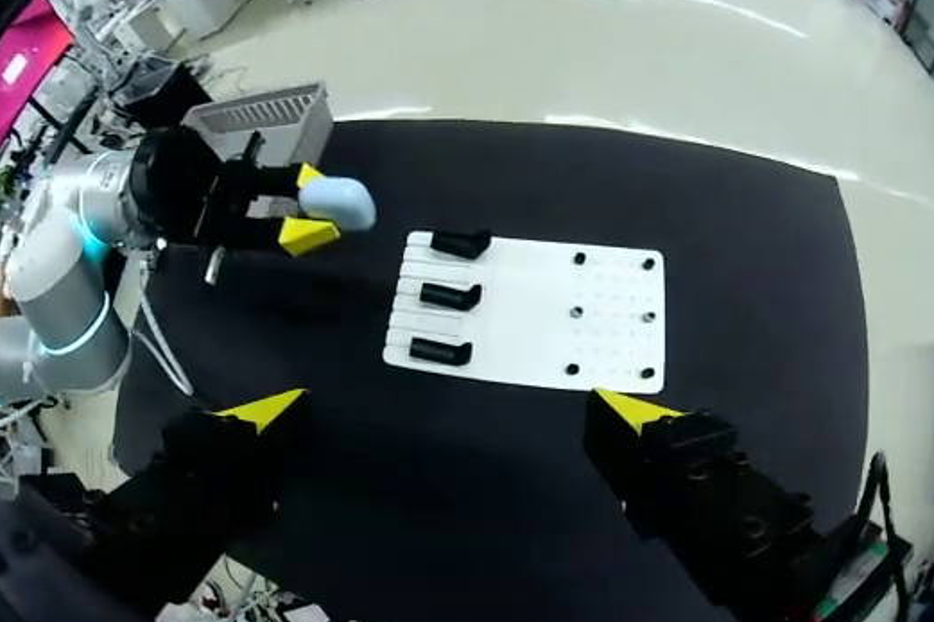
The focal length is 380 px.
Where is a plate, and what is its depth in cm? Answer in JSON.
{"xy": [520, 296], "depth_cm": 39.5}
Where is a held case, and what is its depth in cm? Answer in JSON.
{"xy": [337, 205], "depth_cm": 23.5}
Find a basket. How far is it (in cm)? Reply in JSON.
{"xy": [260, 122], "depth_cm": 56.6}
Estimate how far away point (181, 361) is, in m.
0.43
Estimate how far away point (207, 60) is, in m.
2.24
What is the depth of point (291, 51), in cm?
205.9
